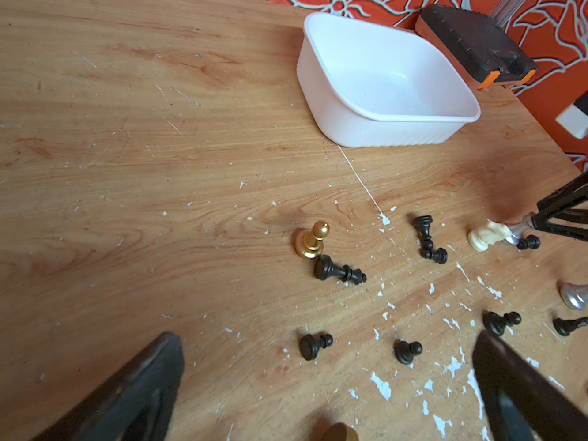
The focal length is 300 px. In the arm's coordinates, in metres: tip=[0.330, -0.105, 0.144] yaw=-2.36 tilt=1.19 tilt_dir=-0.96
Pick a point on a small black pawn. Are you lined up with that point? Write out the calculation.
Small black pawn: pixel (310, 344)
Where the gripper would land if lowered vertically: (247, 390)
Gap right in the picture ≈ 0.037 m
Gap up in the picture ≈ 0.025 m
Picture right, in the arm's axes = (cos(yaw), sin(yaw)) = (cos(-2.36), sin(-2.36)) = (-0.710, -0.704)
Picture up, in the arm's axes = (-sin(yaw), cos(yaw)) = (0.704, -0.710)
Move = gap right × picture right + gap up × picture up = 0.037 × (-0.710, -0.704) + 0.025 × (0.704, -0.710) = (-0.009, -0.044) m
Goal = tip + move = (0.330, -0.105) + (-0.009, -0.044) = (0.321, -0.149) m
Distance to move = √((-0.009)² + (-0.044)²) = 0.045 m
Lined up (within 0.02 m)? 0.045 ≥ 0.02, so no
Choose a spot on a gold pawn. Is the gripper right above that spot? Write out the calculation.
Gold pawn: pixel (308, 242)
Where the gripper would land if lowered vertically: (247, 390)
Gap right in the picture ≈ 0.032 m
Gap up in the picture ≈ 0.096 m
Picture right, in the arm's axes = (cos(yaw), sin(yaw)) = (cos(-2.36), sin(-2.36)) = (-0.710, -0.704)
Picture up, in the arm's axes = (-sin(yaw), cos(yaw)) = (0.704, -0.710)
Move = gap right × picture right + gap up × picture up = 0.032 × (-0.710, -0.704) + 0.096 × (0.704, -0.710) = (0.045, -0.091) m
Goal = tip + move = (0.330, -0.105) + (0.045, -0.091) = (0.375, -0.196) m
Distance to move = √(0.045² + (-0.091)²) = 0.102 m
Lined up (within 0.02 m)? 0.102 ≥ 0.02, so no
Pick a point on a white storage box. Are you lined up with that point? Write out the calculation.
White storage box: pixel (384, 89)
Where the gripper would land if lowered vertically: (247, 390)
Gap right in the picture ≈ 0.146 m
Gap up in the picture ≈ 0.358 m
Picture right, in the arm's axes = (cos(yaw), sin(yaw)) = (cos(-2.36), sin(-2.36)) = (-0.710, -0.704)
Picture up, in the arm's axes = (-sin(yaw), cos(yaw)) = (0.704, -0.710)
Move = gap right × picture right + gap up × picture up = 0.146 × (-0.710, -0.704) + 0.358 × (0.704, -0.710) = (0.148, -0.357) m
Goal = tip + move = (0.330, -0.105) + (0.148, -0.357) = (0.478, -0.462) m
Distance to move = √(0.148² + (-0.357)²) = 0.386 m
Lined up (within 0.02 m)? 0.386 ≥ 0.02, so no
